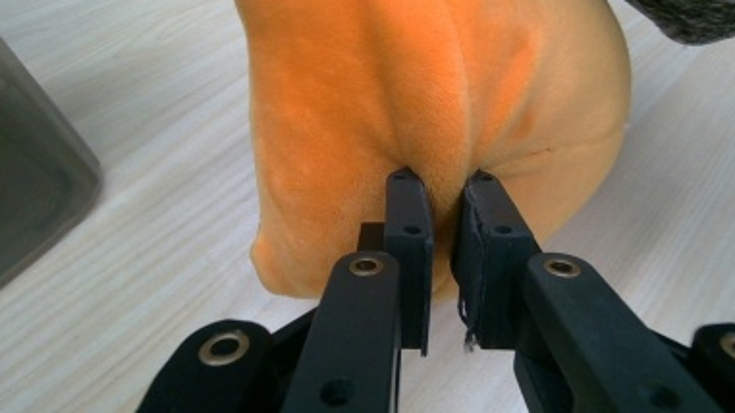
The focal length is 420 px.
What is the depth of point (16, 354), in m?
0.158
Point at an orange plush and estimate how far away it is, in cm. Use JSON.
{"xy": [438, 58], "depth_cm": 8.1}
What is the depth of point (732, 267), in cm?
18.8
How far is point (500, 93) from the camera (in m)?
0.090
